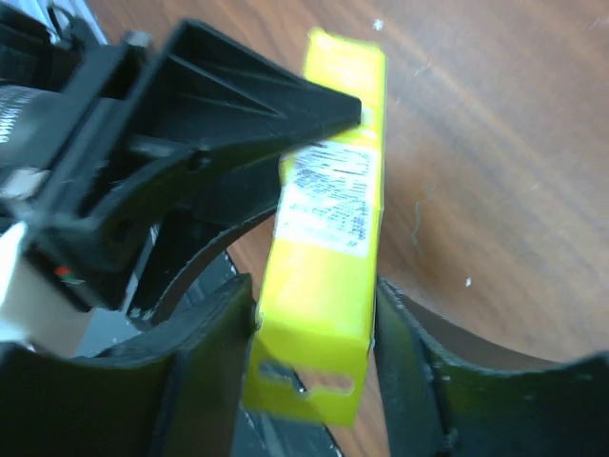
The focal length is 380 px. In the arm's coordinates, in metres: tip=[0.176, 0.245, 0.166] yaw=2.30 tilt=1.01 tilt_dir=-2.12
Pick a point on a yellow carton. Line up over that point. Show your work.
Yellow carton: pixel (316, 307)
Where the gripper would land: (308, 279)
Offset right in the image ≈ 0.015 m
Offset up in the image ≈ -0.008 m
Image right, in the arm's axes = (cos(yaw), sin(yaw)) = (cos(2.30), sin(2.30)) = (-0.666, 0.746)
Image up, in the arm's axes = (-sin(yaw), cos(yaw)) = (-0.746, -0.666)
Move = offset right · image right + offset up · image up = 0.015 · (-0.666, 0.746) + (-0.008) · (-0.746, -0.666) = (-0.004, 0.017) m
Target = tip + move = (0.176, 0.245) + (-0.004, 0.017) = (0.172, 0.262) m
Length of the move = √((-0.004)² + 0.017²) = 0.017 m
Lined up to begin with (within 0.02 m)? 0.017 < 0.02, so yes
